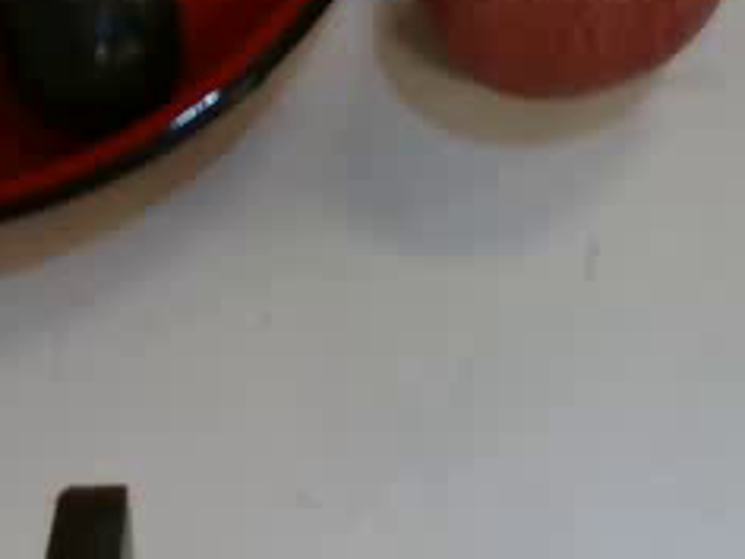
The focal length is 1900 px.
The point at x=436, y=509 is 0.0 inches above the table.
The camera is 15.8 inches above the table.
